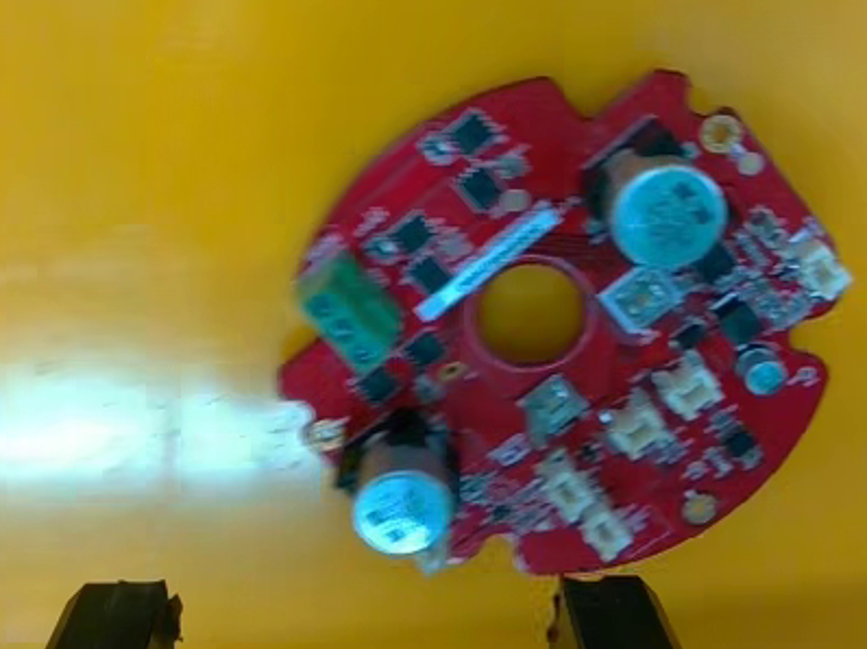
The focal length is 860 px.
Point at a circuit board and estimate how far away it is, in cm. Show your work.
Location: (667, 406)
Endpoints: (440, 432), (767, 155)
Size in pixels = √((767 − 440)² + (432 − 155)²) = 429 px
Actual size ≈ 7.3 cm
Depth = focal length × actual size / size in pixels = 860 × 7.3 / 429 = 14.6 cm
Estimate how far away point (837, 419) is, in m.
0.169
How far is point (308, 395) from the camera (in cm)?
15.3
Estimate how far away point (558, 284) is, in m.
0.150
